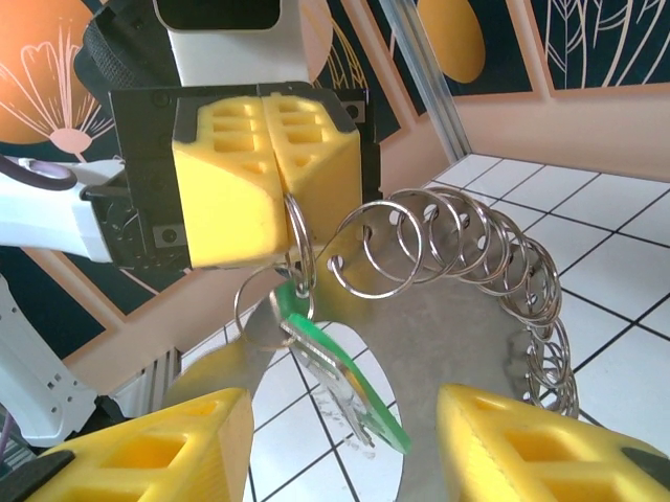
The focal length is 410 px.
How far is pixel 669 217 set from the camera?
0.452 metres

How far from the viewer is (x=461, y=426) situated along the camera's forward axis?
0.076m

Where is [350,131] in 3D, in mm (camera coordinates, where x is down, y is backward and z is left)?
(-35, -116, -4)

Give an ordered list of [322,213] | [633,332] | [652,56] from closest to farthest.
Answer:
1. [322,213]
2. [633,332]
3. [652,56]

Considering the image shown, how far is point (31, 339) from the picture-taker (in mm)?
437

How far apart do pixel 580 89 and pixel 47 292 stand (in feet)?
2.965

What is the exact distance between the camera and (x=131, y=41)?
7.81 inches

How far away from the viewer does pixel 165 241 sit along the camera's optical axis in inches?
6.71

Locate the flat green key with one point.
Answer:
(369, 389)

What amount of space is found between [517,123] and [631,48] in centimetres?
23.6

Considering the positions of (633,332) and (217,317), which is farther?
(217,317)

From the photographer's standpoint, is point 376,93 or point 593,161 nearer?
point 593,161

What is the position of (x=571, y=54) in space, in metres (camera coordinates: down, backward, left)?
(-0.262, -0.535, -0.309)

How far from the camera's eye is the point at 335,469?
1.362 ft

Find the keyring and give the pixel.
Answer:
(476, 251)

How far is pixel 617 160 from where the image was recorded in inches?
22.09

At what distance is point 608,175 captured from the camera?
0.559m

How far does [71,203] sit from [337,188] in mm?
222

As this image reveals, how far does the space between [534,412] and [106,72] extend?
235mm
